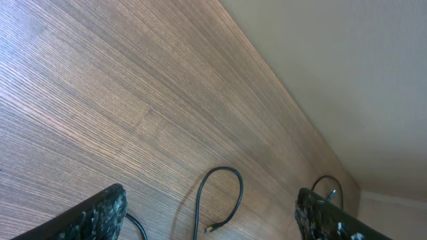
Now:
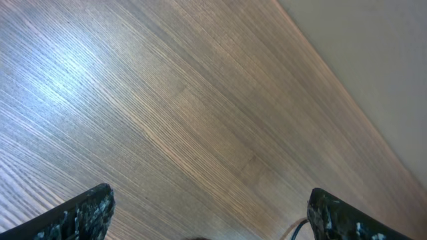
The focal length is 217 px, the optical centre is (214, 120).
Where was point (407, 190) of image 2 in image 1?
[304, 131]
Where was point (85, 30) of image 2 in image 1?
out of view
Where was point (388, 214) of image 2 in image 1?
[289, 153]
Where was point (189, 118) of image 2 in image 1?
[57, 68]
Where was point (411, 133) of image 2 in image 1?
[304, 80]
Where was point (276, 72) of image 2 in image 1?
[171, 17]
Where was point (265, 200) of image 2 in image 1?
[168, 154]
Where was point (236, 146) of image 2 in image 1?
[127, 99]
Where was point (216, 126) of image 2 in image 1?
[98, 77]
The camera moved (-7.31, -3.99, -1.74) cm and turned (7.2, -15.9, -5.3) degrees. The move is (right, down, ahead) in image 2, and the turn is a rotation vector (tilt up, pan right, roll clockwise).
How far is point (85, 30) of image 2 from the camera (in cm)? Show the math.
In image 1: out of view, so can't triangulate
Estimated depth ≈ 29.7 cm
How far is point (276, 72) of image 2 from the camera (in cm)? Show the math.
In image 1: (171, 17)
Lens distortion: small
Without the rotation = (171, 17) rotated by (-7.2, 15.9, 5.3) degrees = (240, 49)
Shift in x = 240 - 276 = -36 px
Pixels from centre = 240 - 214 = 26 px
Depth = (focal length × move right - pixels from centre × move ahead) / shift = (217 × (-7.31) - 26 × (-1.74)) / (-36) = (-1586.27 - (-45.24)) / (-36) = -1541.03 / (-36) = 42.8 cm
